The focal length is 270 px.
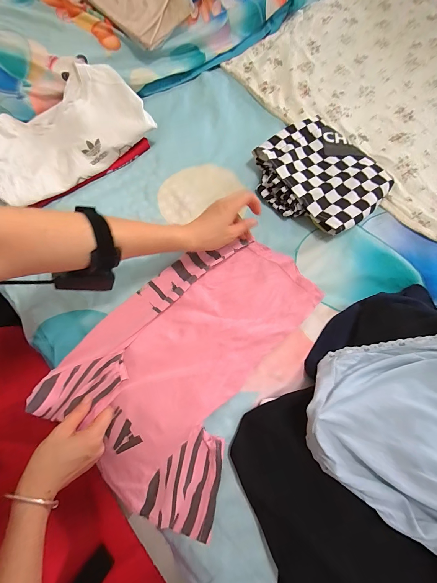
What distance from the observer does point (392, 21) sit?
758 millimetres

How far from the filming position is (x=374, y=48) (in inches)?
27.31

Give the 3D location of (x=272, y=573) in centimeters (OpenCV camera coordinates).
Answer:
(6.3, 32.9, 31.5)

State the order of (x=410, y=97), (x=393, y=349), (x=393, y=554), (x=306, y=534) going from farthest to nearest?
1. (x=410, y=97)
2. (x=393, y=349)
3. (x=306, y=534)
4. (x=393, y=554)

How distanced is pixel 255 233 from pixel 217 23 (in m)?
0.53

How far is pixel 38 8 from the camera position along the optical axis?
51.4 centimetres

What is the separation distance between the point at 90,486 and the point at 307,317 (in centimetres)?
46.6

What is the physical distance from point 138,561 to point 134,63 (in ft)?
3.00

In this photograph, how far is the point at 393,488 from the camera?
0.29m

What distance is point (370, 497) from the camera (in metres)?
0.29

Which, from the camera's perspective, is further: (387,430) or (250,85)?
(250,85)

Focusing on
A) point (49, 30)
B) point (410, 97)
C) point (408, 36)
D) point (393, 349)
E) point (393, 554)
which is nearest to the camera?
point (393, 554)

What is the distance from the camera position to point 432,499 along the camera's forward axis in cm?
28.2

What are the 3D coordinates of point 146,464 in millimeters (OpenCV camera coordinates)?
(-94, 226, 353)

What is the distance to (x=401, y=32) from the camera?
2.391 feet

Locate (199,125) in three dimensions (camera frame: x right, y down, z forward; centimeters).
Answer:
(-4.1, -35.1, 57.0)

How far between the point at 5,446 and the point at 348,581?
47.5 cm

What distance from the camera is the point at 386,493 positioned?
292mm

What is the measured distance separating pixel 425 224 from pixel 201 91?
55.0 cm

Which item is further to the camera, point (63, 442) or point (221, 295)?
point (221, 295)

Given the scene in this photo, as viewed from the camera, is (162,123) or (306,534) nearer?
(306,534)

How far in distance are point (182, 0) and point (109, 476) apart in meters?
0.89

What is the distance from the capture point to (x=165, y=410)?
0.36 meters
